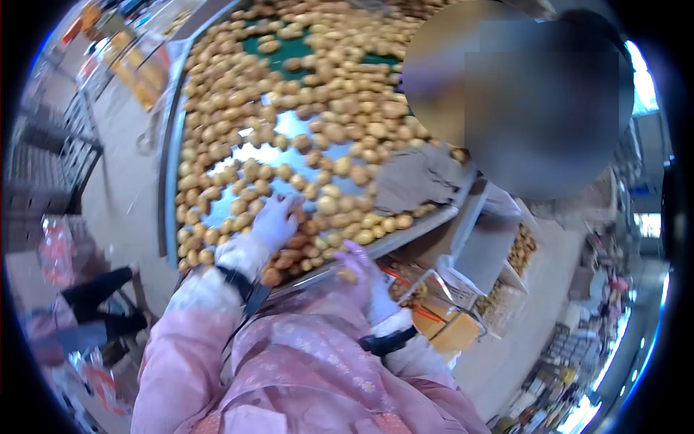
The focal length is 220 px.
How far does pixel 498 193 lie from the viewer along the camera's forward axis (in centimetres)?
74.6

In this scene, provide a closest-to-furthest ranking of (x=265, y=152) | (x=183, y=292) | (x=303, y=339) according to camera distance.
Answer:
(x=183, y=292), (x=303, y=339), (x=265, y=152)

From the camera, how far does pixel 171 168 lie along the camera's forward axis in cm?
46.1

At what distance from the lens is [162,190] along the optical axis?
1.500ft

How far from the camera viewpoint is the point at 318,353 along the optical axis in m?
0.300

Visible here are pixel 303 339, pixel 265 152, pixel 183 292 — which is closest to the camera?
pixel 183 292

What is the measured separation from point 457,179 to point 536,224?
104.0 centimetres

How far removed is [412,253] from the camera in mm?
985

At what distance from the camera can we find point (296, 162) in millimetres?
556

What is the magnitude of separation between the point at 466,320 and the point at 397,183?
0.642 metres

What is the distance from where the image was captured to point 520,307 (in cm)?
107.6

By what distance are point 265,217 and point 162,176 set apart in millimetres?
343

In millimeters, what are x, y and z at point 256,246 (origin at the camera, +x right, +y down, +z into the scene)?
(-148, 60, 375)

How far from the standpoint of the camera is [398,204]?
1.701 feet

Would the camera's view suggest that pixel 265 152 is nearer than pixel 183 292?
No

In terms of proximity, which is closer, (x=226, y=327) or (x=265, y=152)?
(x=226, y=327)

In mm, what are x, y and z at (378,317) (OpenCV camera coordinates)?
(74, 202, 393)

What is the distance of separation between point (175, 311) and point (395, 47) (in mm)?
853

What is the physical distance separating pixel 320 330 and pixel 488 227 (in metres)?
1.055

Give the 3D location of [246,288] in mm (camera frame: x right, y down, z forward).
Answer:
(-158, 126, 338)

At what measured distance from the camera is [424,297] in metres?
0.959

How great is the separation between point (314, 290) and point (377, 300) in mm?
302
